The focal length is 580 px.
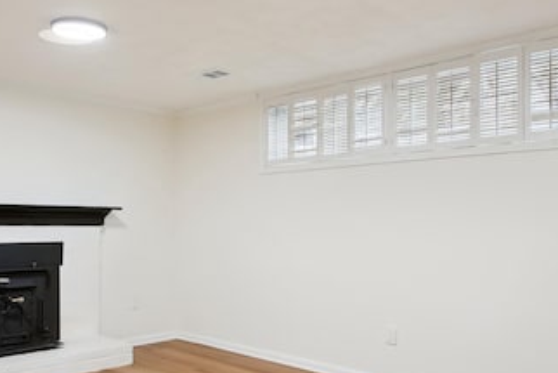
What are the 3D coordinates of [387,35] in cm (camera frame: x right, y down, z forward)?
(65, -93, 370)

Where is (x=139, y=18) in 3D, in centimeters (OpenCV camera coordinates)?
(-80, -96, 326)

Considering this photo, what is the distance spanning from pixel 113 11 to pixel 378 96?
2.11m

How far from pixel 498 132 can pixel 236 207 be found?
2.40 metres

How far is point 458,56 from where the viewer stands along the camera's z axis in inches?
158

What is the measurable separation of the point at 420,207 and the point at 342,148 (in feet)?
2.68

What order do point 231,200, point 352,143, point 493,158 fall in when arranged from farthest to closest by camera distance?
point 231,200 → point 352,143 → point 493,158

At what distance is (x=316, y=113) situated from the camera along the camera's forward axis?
4831 millimetres

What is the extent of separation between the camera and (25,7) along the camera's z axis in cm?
304

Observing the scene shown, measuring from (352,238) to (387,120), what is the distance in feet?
3.02

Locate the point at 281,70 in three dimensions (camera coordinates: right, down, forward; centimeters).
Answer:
(0, -89, 448)

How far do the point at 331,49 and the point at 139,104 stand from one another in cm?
233

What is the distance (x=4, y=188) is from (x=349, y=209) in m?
2.81

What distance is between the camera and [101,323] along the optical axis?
17.2ft

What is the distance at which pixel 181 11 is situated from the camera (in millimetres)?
3178

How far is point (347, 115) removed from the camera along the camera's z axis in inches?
182

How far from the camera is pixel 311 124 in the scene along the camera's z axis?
4860 millimetres

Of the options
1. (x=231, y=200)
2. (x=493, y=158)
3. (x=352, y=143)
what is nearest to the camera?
(x=493, y=158)

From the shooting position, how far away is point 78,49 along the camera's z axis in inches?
150

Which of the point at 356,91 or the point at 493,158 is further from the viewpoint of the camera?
the point at 356,91

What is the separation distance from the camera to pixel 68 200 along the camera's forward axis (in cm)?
502

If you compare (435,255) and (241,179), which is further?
(241,179)

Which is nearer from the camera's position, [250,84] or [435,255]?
[435,255]
